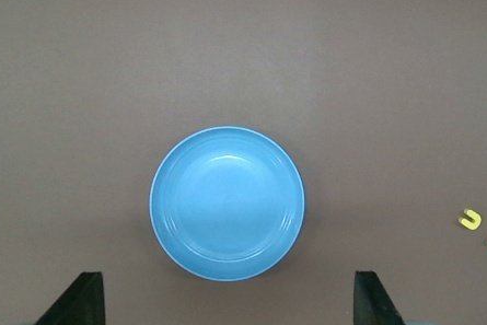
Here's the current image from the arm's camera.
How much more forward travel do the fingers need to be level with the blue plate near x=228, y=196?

38.8 cm.

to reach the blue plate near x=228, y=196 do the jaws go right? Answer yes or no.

No.

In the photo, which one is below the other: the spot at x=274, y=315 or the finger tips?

The spot at x=274, y=315.

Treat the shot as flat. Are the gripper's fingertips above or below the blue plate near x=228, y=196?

Below.

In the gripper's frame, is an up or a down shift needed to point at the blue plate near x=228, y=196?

Down.

